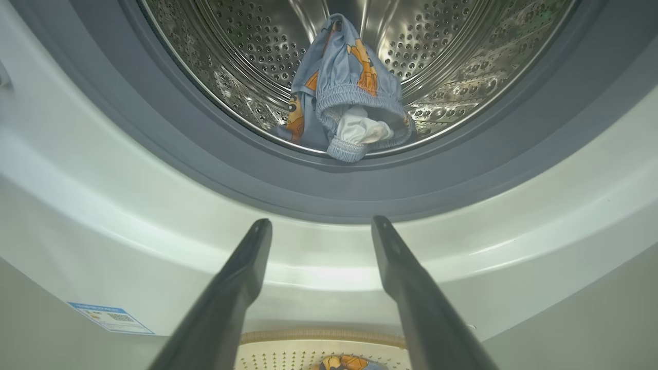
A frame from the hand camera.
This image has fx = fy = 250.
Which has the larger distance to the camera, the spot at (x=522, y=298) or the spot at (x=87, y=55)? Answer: spot at (x=522, y=298)
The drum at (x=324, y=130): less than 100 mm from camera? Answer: No
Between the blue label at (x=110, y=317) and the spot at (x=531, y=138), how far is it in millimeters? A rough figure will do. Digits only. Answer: 457
